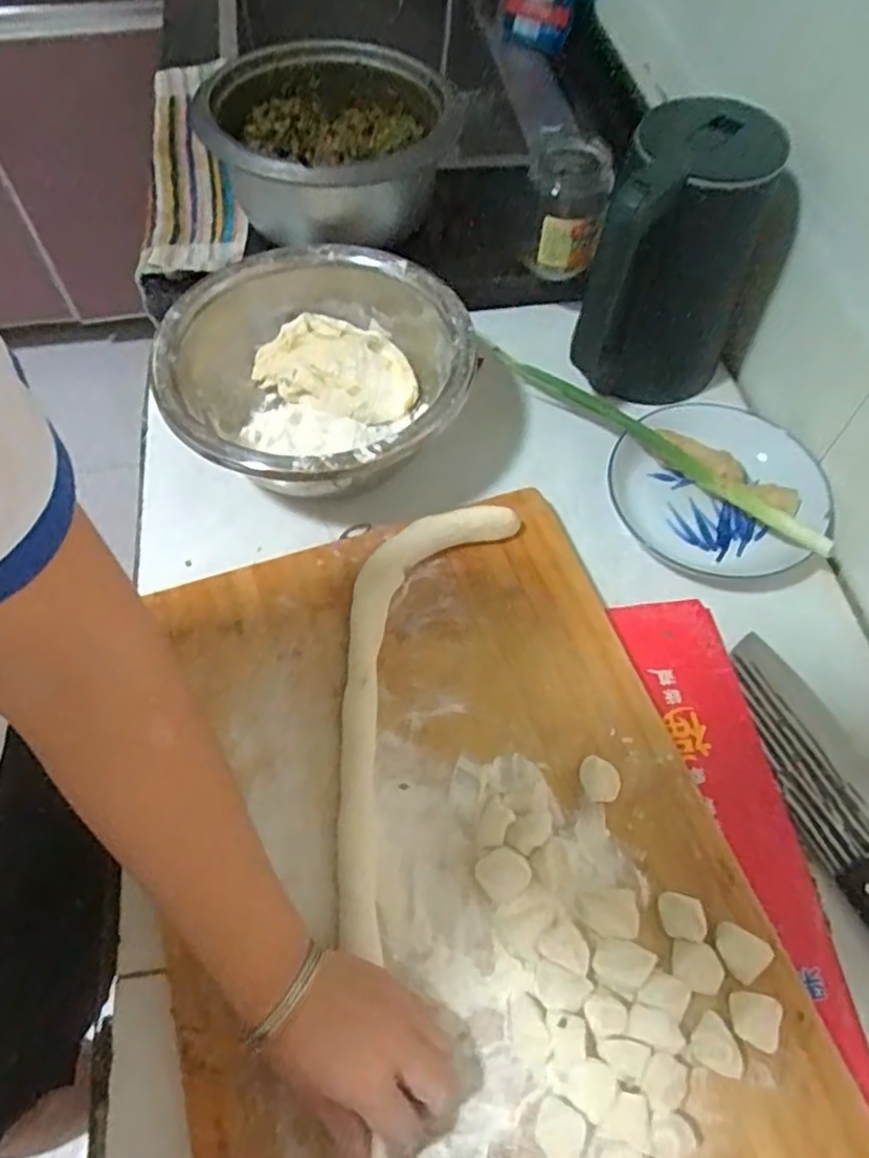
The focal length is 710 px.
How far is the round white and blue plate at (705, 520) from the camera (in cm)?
62.8
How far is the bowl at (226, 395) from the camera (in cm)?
64.7
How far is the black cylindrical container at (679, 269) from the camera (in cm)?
64.7
